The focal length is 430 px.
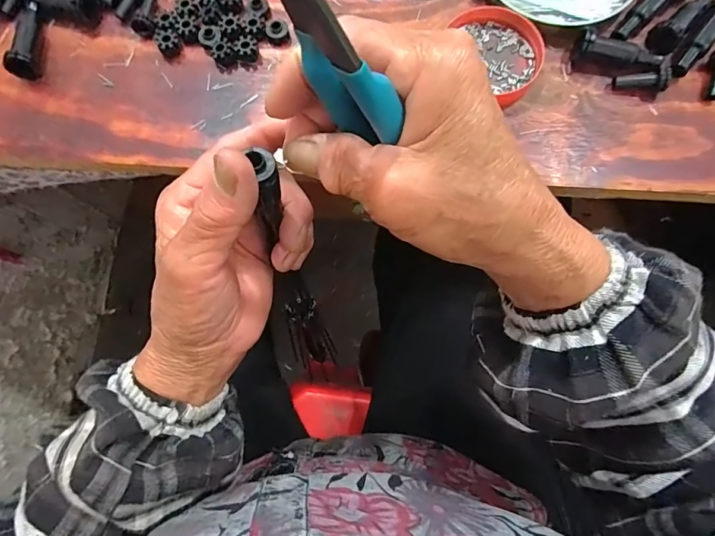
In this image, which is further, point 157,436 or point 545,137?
point 545,137

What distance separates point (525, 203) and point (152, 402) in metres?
0.208

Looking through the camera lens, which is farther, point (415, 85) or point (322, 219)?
point (322, 219)

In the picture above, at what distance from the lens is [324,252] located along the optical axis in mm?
1095

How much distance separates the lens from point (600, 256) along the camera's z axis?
176mm

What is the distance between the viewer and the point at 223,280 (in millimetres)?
200

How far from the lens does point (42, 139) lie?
354 mm

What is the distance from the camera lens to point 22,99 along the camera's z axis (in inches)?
14.19

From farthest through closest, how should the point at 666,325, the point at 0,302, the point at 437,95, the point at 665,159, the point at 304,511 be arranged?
the point at 0,302 → the point at 665,159 → the point at 304,511 → the point at 666,325 → the point at 437,95

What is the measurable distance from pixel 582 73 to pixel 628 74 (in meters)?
0.034

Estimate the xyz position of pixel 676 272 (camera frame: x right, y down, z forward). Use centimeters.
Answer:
(13.2, 0.2, 17.5)

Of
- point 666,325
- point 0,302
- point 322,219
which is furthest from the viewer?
point 322,219

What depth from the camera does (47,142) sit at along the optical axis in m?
0.347

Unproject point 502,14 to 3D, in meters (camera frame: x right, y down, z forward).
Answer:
(0.118, -0.206, 0.345)

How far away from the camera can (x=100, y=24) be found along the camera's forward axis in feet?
1.212

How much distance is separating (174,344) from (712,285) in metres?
1.343

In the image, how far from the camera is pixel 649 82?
332 mm

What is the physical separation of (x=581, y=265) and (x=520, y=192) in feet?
0.140

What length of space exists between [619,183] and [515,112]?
3.78 inches

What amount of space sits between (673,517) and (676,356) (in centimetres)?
9.3

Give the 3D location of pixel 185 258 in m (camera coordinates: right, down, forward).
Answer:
(-0.074, -0.004, 0.186)

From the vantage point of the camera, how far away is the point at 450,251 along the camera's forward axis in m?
0.164

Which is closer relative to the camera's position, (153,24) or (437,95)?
(437,95)
